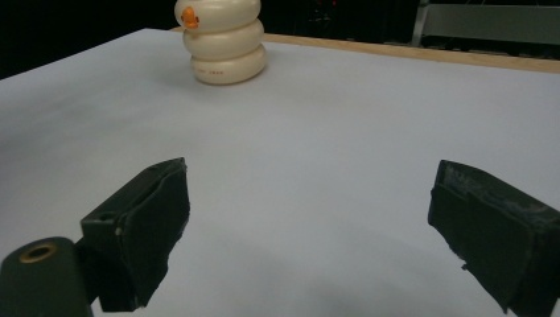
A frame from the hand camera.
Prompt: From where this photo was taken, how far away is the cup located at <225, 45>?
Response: around 0.331m

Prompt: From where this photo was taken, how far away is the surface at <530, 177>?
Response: around 0.202m

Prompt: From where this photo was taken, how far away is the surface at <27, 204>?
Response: around 0.232m

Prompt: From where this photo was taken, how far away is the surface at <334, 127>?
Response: around 0.273m

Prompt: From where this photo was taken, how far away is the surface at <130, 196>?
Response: around 0.067m

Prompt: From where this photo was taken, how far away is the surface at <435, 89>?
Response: around 0.310m

